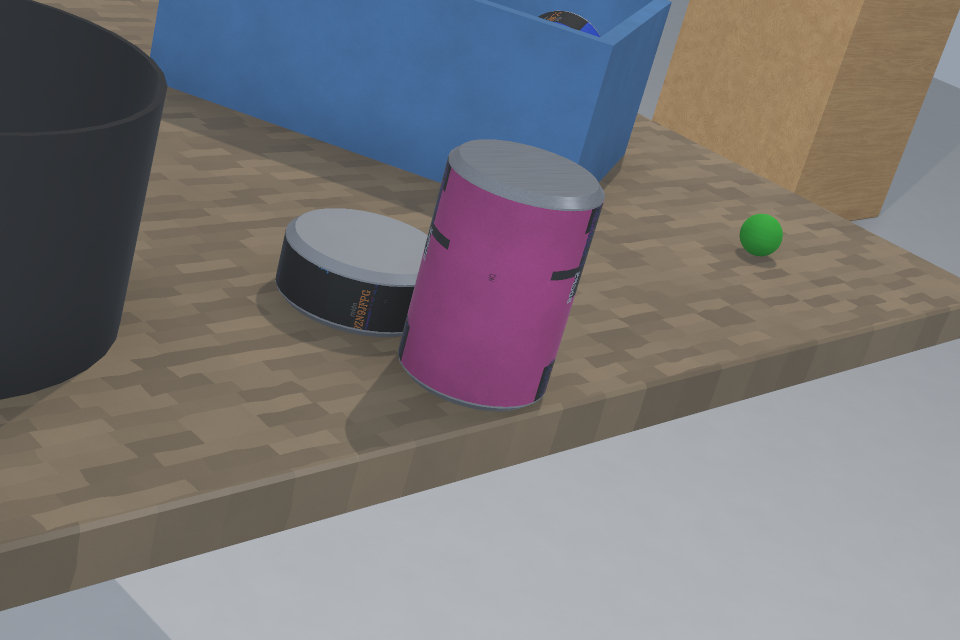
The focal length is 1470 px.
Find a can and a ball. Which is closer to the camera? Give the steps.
Can: at (499, 274), depth ≈ 65.2 cm
Ball: at (761, 235), depth ≈ 96.6 cm
Compare the depths: 65.2 < 96.6
Answer: can
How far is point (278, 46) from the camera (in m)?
0.958
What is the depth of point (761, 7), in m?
3.395
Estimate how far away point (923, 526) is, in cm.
228.4
